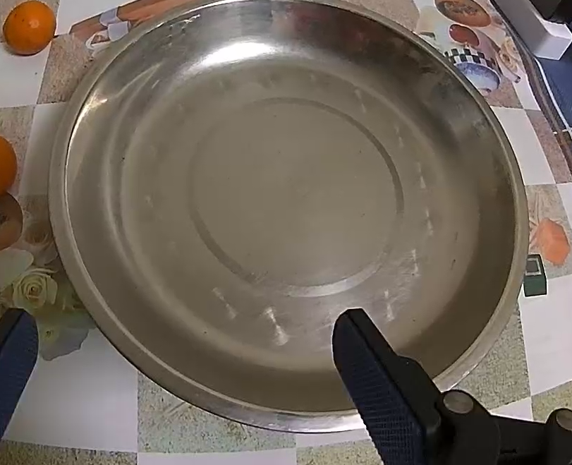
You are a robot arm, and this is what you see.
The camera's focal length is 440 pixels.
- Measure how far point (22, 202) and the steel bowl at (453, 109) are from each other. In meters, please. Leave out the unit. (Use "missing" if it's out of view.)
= 0.245
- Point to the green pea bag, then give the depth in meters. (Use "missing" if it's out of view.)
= missing
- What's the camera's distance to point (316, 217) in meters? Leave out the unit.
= 0.217
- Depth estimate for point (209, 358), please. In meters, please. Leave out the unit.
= 0.172
